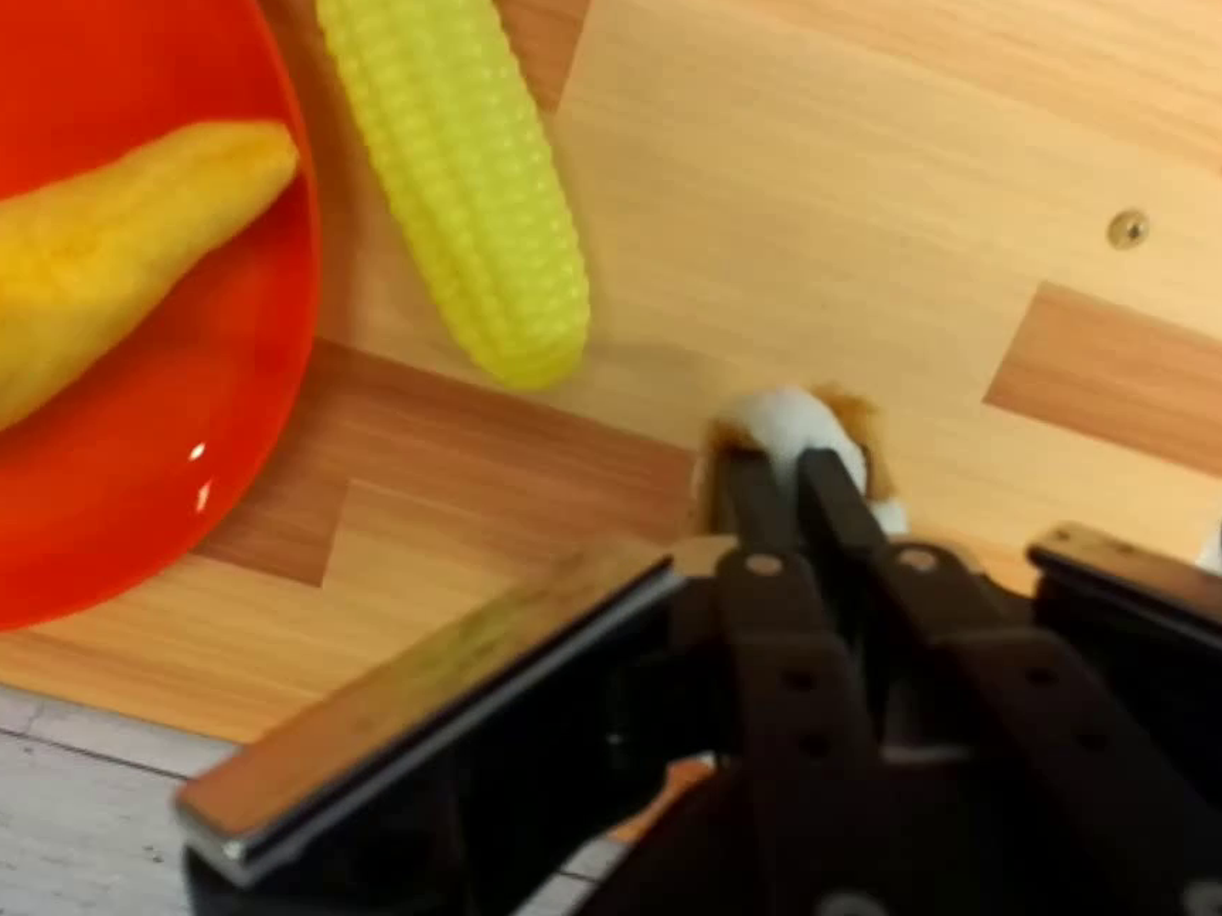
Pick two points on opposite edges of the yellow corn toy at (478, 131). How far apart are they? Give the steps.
Real span ≈ 3.1 cm
Endpoints: (376, 172), (535, 109)
Apparent span = √((535 - 376)² + (172 - 109)²) = 171 px
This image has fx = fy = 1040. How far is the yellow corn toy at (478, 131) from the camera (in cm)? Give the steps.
Distance = focal length × real span / apparent span = 1040 × 3.1 / 171 = 18.9 cm
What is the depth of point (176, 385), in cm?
22.7
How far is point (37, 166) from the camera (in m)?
0.21
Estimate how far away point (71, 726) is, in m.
0.23
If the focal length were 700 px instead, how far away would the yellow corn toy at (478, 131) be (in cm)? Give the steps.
Distance = focal length × real span / apparent span = 700 × 3.1 / 171 = 12.7 cm
